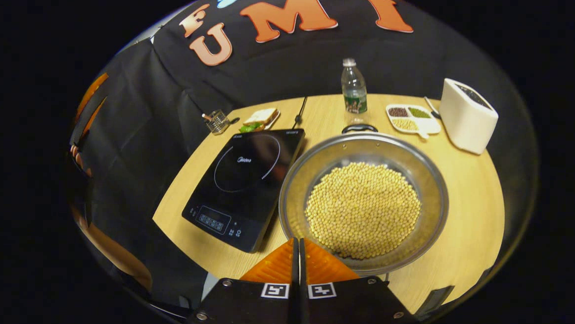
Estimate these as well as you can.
Question: Can you estimate how far the spot at (335,277) is from the spot at (246,290), in centimetres?
Answer: 5.3

Question: Can you estimate how far the spot at (197,120) is from the spot at (227,280), in centimetres?
Answer: 105.3

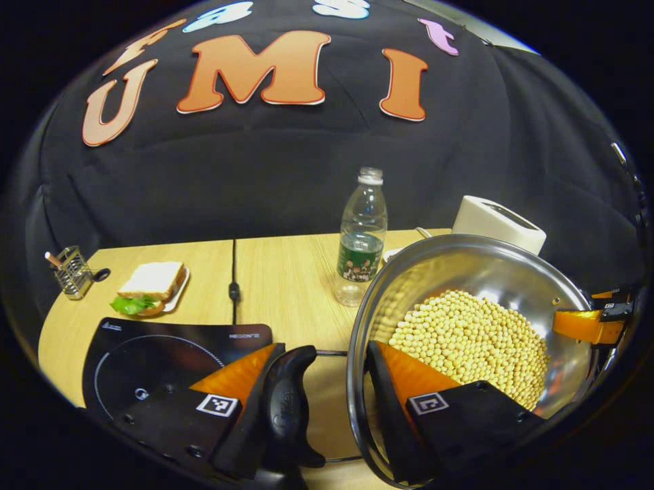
Question: Can you estimate how far the black induction cooktop at (157,354) is from the plate at (175,297), in centimetres?
Answer: 14.5

Question: Can you estimate how far the spot at (319,227) is from the plastic bottle at (361,238), in centimetres?
Answer: 29.9

